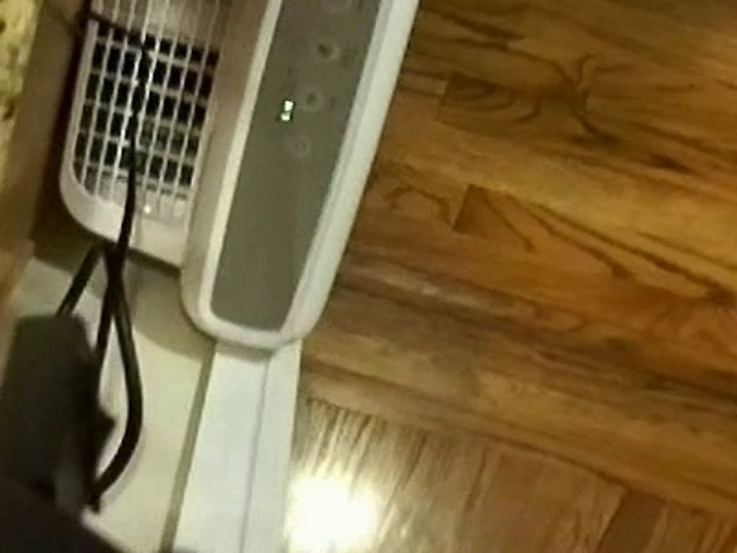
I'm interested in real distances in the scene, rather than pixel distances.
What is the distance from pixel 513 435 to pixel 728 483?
0.896 feet

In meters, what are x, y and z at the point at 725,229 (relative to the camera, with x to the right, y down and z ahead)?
(0.396, -0.053, 1.584)

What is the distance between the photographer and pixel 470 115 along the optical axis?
1.522 m

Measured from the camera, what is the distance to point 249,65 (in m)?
1.022

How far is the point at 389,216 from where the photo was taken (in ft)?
5.166

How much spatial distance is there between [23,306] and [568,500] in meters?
0.890

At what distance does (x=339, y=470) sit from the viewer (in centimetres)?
173.1

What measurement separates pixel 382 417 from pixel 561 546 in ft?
0.989

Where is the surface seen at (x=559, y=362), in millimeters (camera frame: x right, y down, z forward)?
(223, 102, 1661)

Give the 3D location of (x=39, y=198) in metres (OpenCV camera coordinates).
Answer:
(-0.285, -0.068, 1.143)

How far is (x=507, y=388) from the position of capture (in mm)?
1679

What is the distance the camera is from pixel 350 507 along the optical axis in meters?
1.757

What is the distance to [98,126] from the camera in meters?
1.091

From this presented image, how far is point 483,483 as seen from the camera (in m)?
1.742

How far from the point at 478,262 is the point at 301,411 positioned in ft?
0.969

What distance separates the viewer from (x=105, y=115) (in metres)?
1.086
